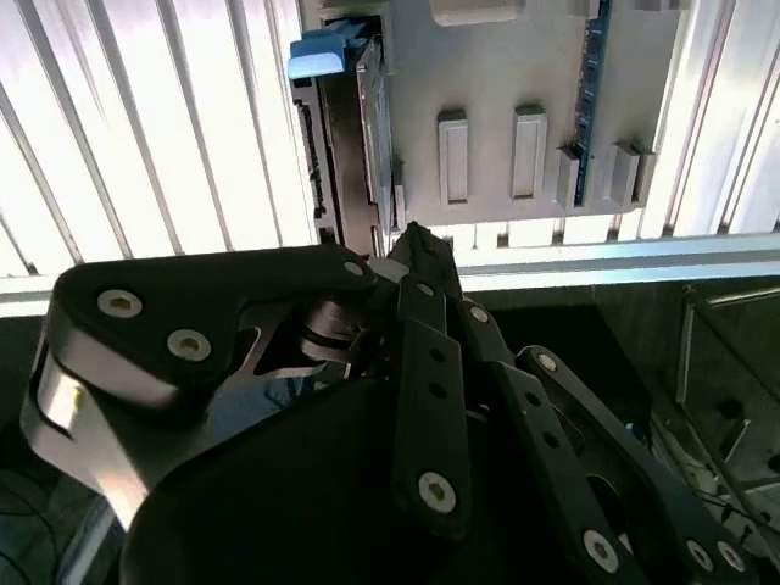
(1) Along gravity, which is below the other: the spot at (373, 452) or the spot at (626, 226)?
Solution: the spot at (626, 226)
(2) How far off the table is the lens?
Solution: 0.309 m
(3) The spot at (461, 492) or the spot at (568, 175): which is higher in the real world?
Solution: the spot at (461, 492)
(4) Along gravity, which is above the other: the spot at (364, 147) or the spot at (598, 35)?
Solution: the spot at (364, 147)
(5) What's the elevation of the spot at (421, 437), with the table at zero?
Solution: 0.262 m
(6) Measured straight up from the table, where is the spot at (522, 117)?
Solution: 0.016 m
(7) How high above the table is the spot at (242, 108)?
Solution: 0.000 m
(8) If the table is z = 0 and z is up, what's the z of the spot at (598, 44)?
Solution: 0.020 m
